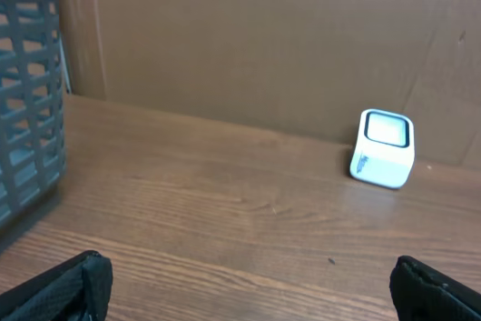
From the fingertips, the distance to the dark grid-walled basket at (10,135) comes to twenty-seven centimetres.
